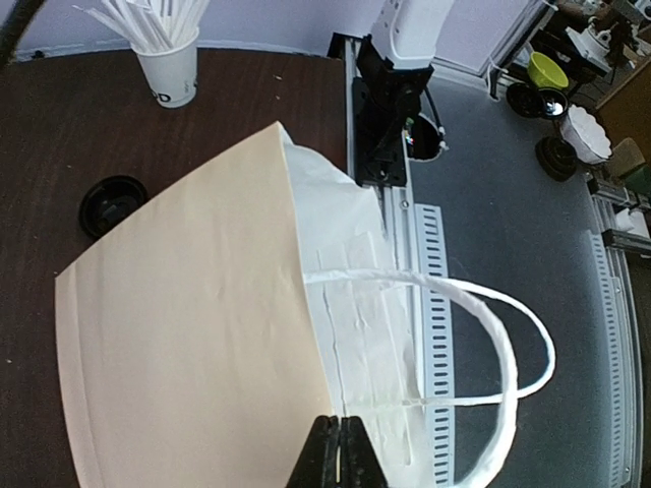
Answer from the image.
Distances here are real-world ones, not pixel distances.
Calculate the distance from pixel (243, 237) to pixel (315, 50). about 22.4 inches
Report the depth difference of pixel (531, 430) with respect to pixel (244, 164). about 9.1 inches
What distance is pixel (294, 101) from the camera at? about 18.2 inches
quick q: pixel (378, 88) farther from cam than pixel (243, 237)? yes
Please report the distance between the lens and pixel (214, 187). about 5.6 inches
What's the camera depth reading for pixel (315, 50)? about 22.1 inches
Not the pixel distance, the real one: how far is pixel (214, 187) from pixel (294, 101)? about 14.8 inches
